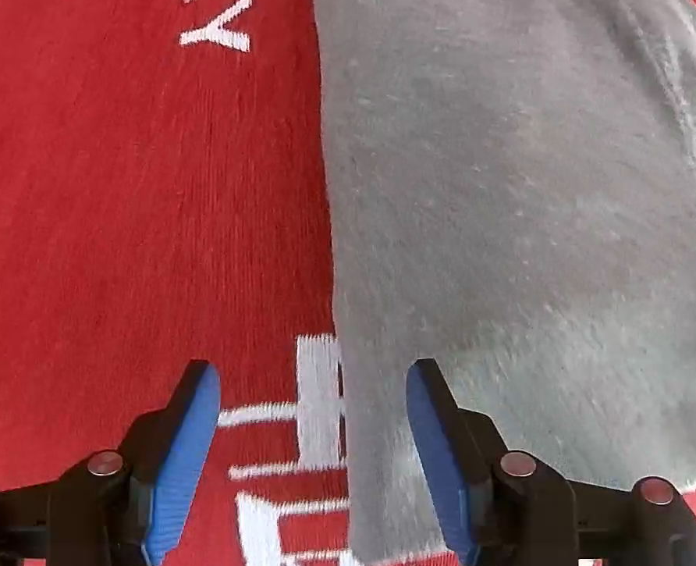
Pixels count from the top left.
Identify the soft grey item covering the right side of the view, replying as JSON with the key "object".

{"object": "cloth"}

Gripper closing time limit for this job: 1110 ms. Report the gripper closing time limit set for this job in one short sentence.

The gripper closing time limit is 1110 ms.

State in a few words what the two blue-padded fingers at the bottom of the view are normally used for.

gripping and holding objects

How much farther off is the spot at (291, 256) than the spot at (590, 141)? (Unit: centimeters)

3.7

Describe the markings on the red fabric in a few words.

white letters and shapes

